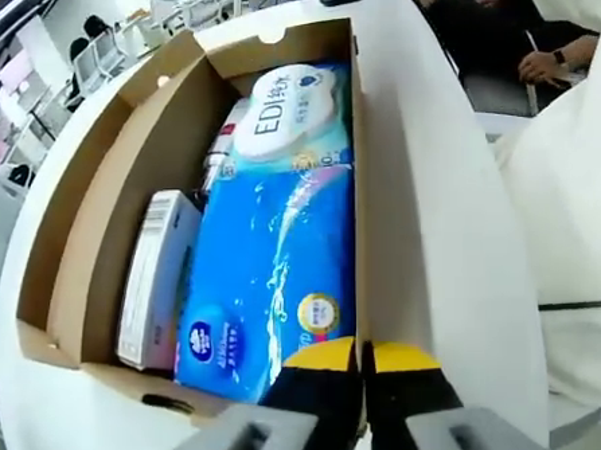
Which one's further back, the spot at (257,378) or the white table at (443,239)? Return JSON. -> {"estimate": "white table at (443,239)"}
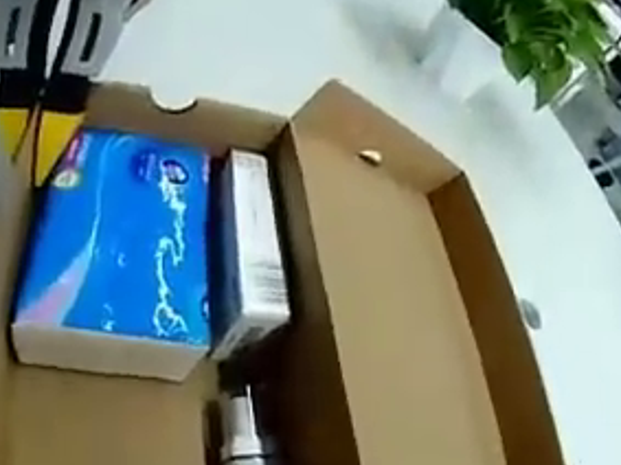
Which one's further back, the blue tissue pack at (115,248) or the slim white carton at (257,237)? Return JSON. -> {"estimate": "slim white carton"}
